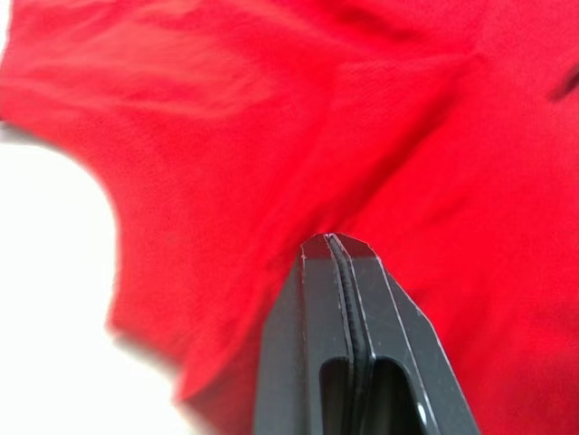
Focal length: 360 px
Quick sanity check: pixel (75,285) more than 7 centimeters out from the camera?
yes

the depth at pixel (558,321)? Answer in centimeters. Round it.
8 centimeters

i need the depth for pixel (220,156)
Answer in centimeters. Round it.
11 centimeters

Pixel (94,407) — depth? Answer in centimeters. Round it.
9 centimeters

